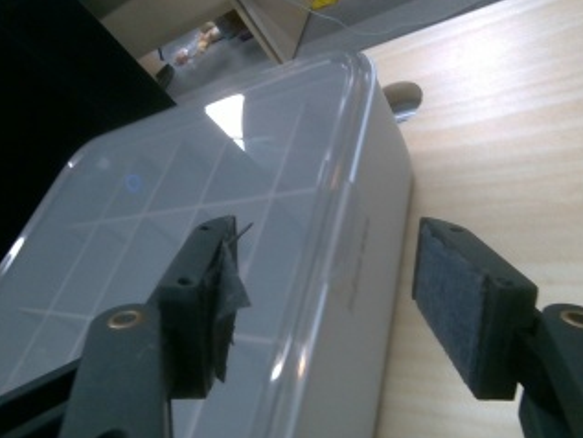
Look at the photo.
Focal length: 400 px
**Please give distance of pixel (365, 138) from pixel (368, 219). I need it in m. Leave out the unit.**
0.038

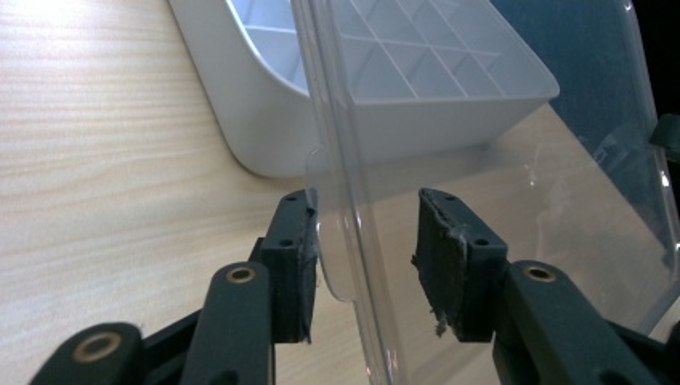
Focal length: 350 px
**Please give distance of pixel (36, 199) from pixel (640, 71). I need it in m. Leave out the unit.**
0.394

